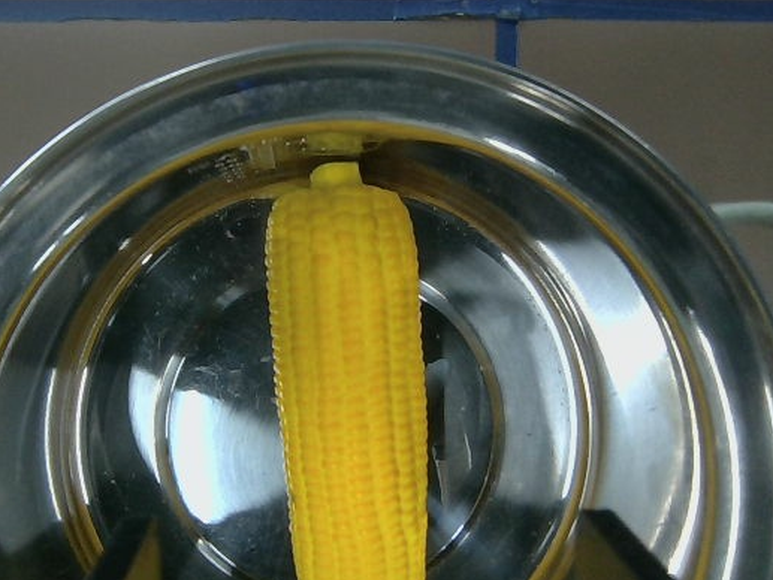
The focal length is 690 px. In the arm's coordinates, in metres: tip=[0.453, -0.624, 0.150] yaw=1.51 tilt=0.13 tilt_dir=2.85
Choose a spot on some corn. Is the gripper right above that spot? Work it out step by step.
Corn: pixel (340, 251)
Spot straight below the gripper: (346, 476)
Error right in the picture ≈ -0.002 m
Error up in the picture ≈ 0.069 m
Picture right, in the arm's axes = (cos(yaw), sin(yaw)) = (cos(1.51), sin(1.51)) = (0.061, 0.998)
Picture up, in the arm's axes = (-sin(yaw), cos(yaw)) = (-0.998, 0.061)
Move = error right · picture right + error up · picture up = -0.002 · (0.061, 0.998) + 0.069 · (-0.998, 0.061) = (-0.069, 0.002) m
Target = tip + move = (0.453, -0.624) + (-0.069, 0.002) = (0.384, -0.622) m
Length of the move = √((-0.069)² + 0.002²) = 0.069 m
Lined up (within 0.02 m)? 0.069 ≥ 0.02, so no
